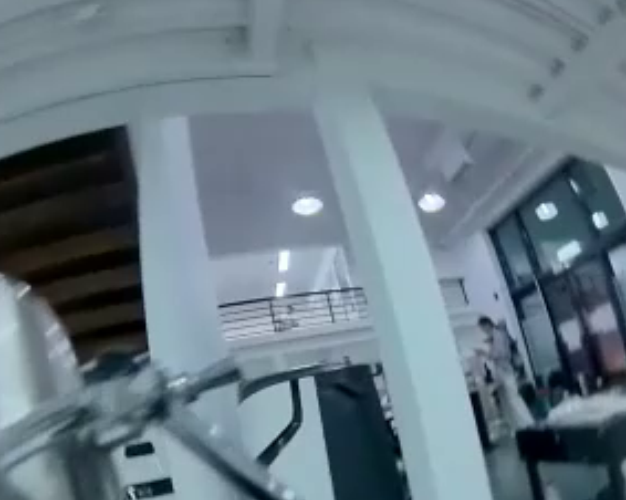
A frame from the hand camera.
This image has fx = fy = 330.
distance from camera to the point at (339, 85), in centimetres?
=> 162.9 centimetres
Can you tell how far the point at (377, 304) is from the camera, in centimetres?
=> 120.2 centimetres
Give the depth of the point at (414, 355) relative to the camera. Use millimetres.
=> 1002 millimetres
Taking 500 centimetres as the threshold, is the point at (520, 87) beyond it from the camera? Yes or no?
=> no
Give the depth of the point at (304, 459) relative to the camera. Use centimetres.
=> 115.1 centimetres
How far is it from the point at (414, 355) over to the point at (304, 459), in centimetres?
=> 64.1 centimetres
